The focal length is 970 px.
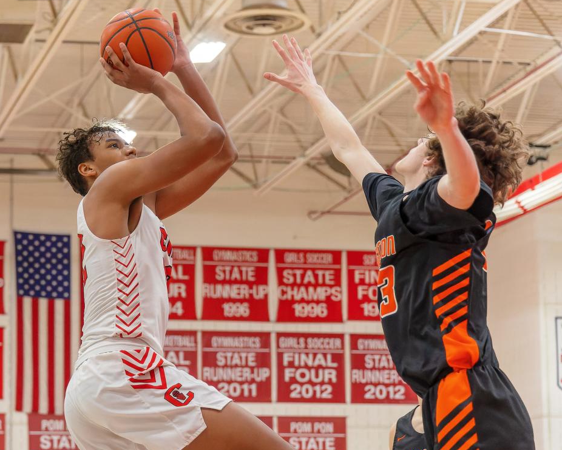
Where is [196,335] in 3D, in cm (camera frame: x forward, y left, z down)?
(1641, 143, 187)

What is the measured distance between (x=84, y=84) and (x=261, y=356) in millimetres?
5446

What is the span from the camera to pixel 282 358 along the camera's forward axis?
54.4 feet

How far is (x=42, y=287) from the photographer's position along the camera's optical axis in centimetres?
1573

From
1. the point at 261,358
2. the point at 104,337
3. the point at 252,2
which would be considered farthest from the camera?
the point at 261,358

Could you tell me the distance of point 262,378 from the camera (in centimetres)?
1641

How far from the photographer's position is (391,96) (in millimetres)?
12459

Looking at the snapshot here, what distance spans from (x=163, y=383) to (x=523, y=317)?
42.4ft

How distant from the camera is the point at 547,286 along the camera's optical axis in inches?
609

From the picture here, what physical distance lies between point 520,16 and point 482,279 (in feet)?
33.5

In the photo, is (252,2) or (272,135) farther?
(272,135)

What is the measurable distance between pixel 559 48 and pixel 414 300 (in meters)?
9.58

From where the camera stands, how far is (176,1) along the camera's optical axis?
427 inches

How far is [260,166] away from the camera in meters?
17.7

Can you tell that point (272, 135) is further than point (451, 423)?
Yes

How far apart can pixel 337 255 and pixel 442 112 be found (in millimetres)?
14541

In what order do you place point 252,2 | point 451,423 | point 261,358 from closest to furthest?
point 451,423
point 252,2
point 261,358

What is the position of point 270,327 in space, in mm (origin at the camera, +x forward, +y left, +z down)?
(16720, 183, 1755)

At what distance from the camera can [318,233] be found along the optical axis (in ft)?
57.5

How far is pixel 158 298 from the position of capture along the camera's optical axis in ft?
12.3

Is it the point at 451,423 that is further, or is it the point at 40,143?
the point at 40,143

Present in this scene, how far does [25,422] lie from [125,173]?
41.5ft

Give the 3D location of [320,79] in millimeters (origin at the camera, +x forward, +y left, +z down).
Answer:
(14154, -570, -2114)
